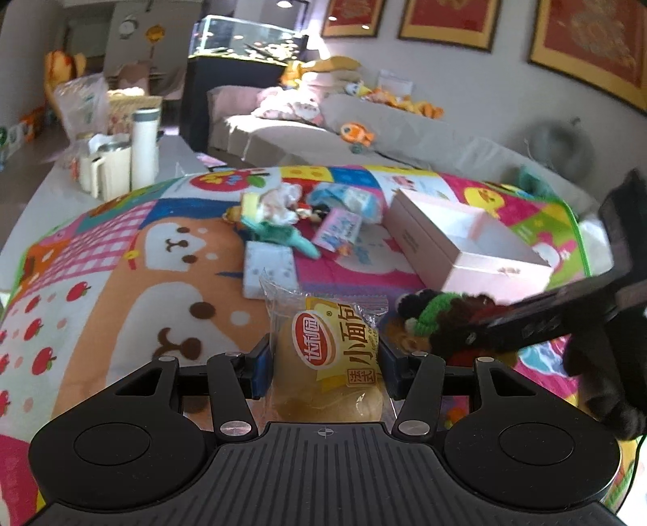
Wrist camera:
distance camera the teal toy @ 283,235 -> 317 millimeters
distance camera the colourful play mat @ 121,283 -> 236 millimeters
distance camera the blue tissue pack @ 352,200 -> 432 millimeters
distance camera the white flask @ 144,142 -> 568 millimeters
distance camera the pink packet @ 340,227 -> 378 millimeters
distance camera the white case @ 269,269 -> 280 millimeters
